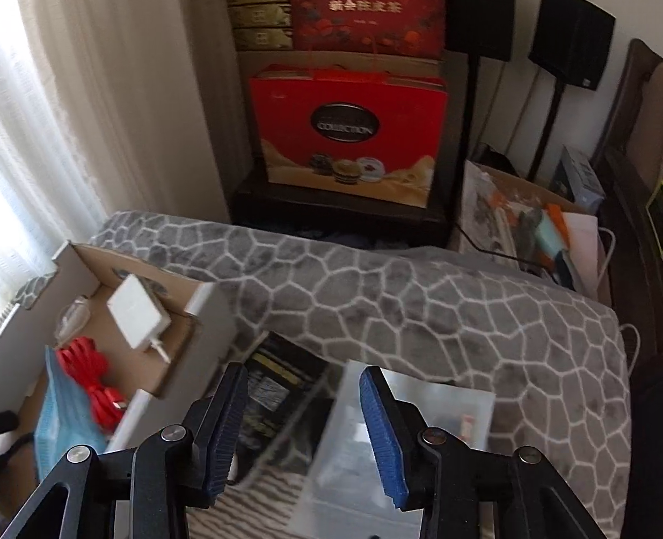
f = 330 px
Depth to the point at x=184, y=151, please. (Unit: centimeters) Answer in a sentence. In this image, the depth of the point at x=184, y=151 is roughly 46.7 cm.
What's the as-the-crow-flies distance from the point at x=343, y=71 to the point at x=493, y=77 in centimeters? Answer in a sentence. The estimated distance from the point at x=493, y=77 to the point at x=343, y=71 is 38.2 cm.
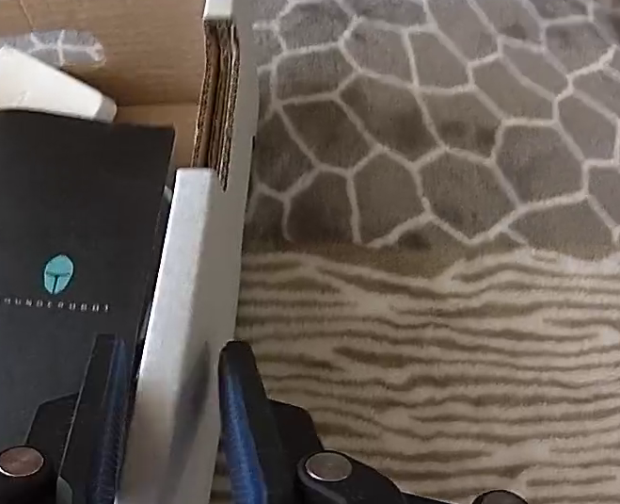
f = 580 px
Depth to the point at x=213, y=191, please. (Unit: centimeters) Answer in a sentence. In this image, the depth of the point at x=213, y=191 is roughly 12.8 cm.
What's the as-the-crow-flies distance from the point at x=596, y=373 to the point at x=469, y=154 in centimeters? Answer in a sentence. The estimated distance from the point at x=469, y=154 to the point at x=596, y=373 is 9.0 cm.
